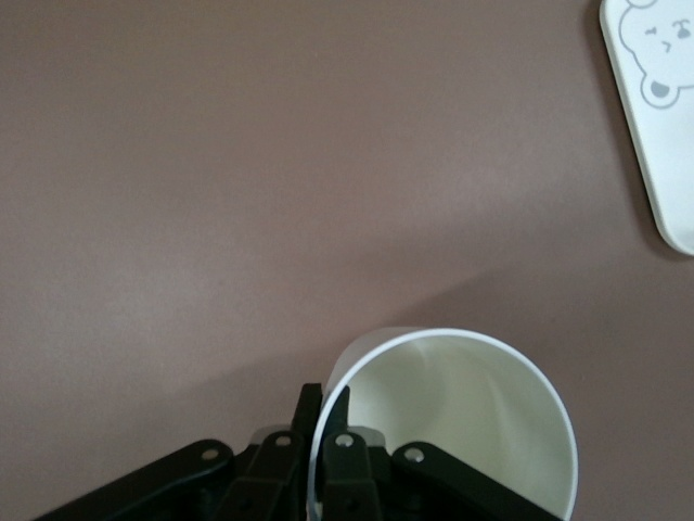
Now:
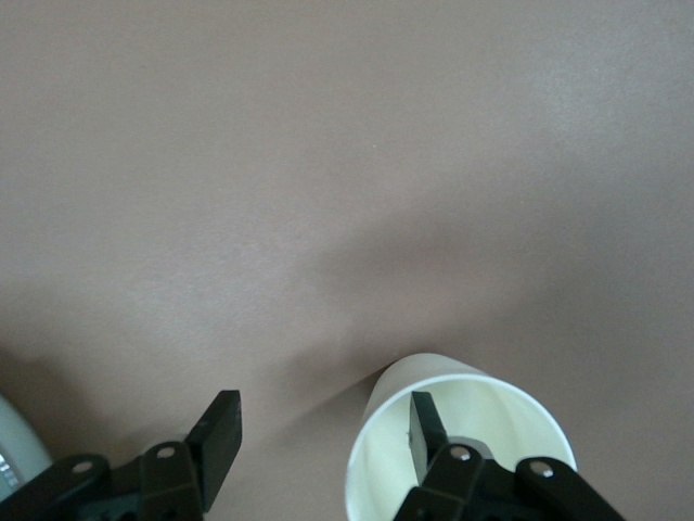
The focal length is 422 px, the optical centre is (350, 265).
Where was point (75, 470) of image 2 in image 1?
on the gripper
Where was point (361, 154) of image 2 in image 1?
[149, 369]
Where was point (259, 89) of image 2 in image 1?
[78, 305]
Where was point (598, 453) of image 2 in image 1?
out of view
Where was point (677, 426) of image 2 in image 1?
out of view
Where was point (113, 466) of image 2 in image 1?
on the gripper
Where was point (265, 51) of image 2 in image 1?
[87, 276]
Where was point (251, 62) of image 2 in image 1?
[74, 283]
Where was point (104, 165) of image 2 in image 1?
out of view
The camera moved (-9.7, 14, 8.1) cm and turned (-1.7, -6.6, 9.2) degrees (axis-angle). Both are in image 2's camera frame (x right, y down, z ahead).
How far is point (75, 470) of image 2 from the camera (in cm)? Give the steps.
Match in image 1: it moves with the camera, so can't triangulate
Depth by eye ~ 10.3 cm
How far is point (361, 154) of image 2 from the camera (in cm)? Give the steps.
Match in image 1: (149, 369)
Lens distortion: small
Without the rotation = (149, 369) rotated by (1.7, 6.6, -9.2) degrees = (224, 377)
Parallax in y = 377 - 154 = 223 px
Pixels from centre = 377 - 265 = 112 px
Depth = (focal length * move down - pixels from centre * move ahead) / parallax = (422 * 14 - 112 * 8.1) / 223 = (5908 - 907.2) / 223 = 5000.8 / 223 = 22.4 cm
